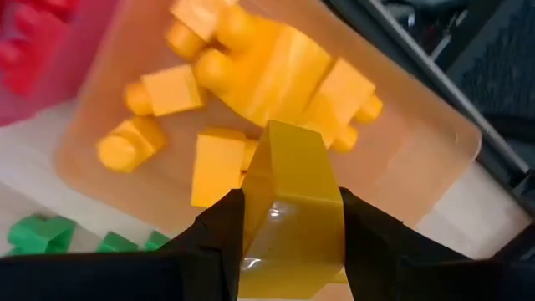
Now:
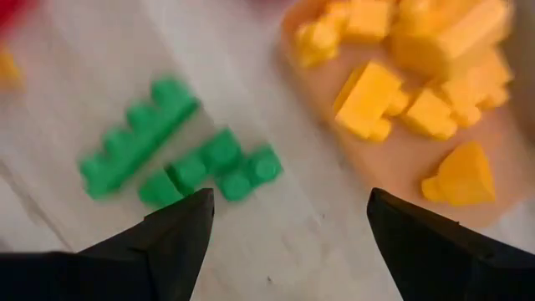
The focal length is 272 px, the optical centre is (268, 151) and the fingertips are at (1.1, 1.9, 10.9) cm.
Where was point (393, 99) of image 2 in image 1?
[243, 159]
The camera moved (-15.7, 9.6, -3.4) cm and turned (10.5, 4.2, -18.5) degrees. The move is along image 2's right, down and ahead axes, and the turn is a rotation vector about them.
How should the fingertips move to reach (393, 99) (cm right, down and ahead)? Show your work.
In image 1: (243, 159)
Lens distortion: small
Corrected for the turn = (243, 159) rotated by (-10.5, -4.2, 18.5) degrees = (213, 197)
Disparity in x = 213 - 393 = -180 px
Pixels from centre = 213 - 268 = -55 px
Depth = (focal length * move right - pixels from centre * move ahead) / disparity = (272 * (-15.7) - (-55) * (-3.4)) / (-180) = (-4270.4 - 187) / (-180) = -4457.4 / (-180) = 24.8 cm
Right of the camera = (x - centre x) * depth / focal length = (393 - 268) * 24.8 / 272 = 11.4 cm
Down from the camera = (y - centre y) * depth / focal length = (99 - 151) * 24.8 / 272 = -4.7 cm
Offset = (right, down, depth) - fingertips = (11.4, -4.7, 24.8) - (1.1, 1.9, 10.9) = (10.3, -6.6, 13.9) cm
Between the fingers? no
